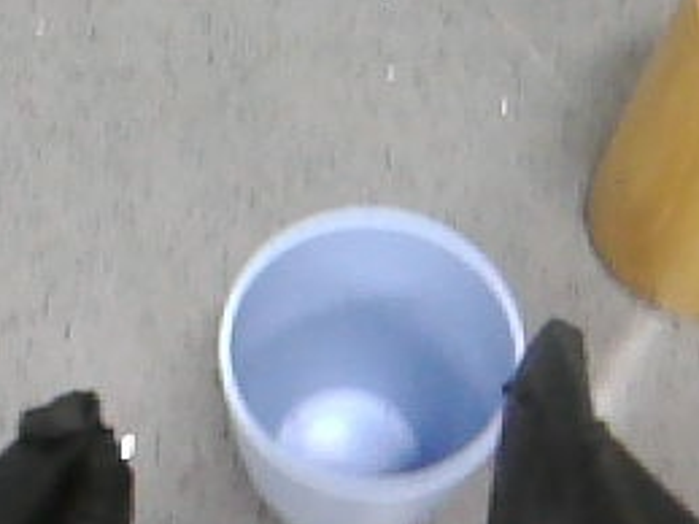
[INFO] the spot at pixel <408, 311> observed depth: 15 inches.
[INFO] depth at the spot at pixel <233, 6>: 20 inches.
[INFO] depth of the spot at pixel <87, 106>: 19 inches.
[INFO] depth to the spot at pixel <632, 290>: 18 inches.
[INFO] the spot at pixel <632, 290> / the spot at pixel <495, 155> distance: 3 inches.
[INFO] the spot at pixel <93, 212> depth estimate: 18 inches.
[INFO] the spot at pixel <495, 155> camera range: 19 inches.
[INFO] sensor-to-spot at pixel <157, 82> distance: 19 inches.
